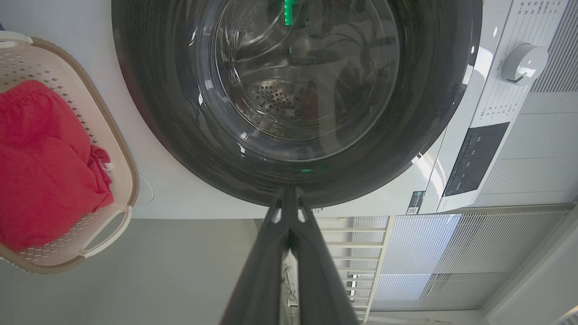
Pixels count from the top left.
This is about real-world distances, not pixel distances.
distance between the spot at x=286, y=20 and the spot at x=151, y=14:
17.7 cm
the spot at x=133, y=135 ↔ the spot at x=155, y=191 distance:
12.7 cm
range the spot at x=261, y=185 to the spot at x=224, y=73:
20.6 cm
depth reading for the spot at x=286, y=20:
31.0 cm
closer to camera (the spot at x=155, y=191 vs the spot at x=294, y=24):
the spot at x=294, y=24
